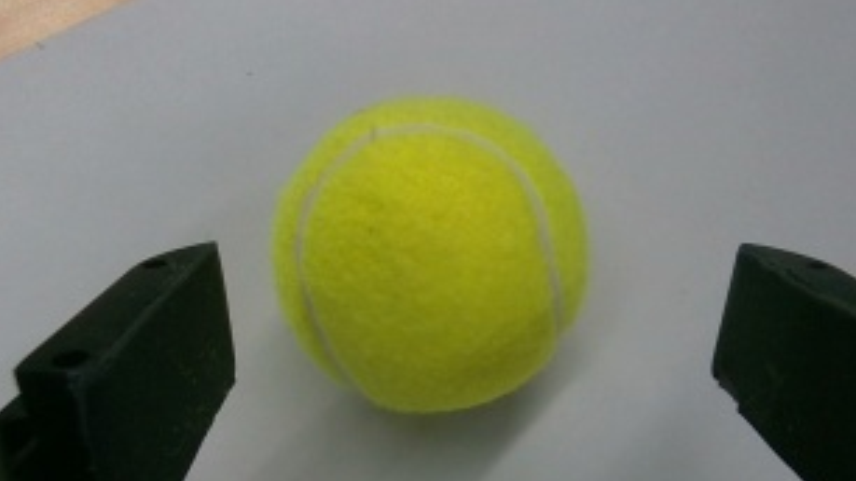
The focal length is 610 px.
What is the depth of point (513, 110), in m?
0.195
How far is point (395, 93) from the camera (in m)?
0.195
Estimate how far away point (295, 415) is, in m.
0.151
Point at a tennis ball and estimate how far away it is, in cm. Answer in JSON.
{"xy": [429, 253], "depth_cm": 10.2}
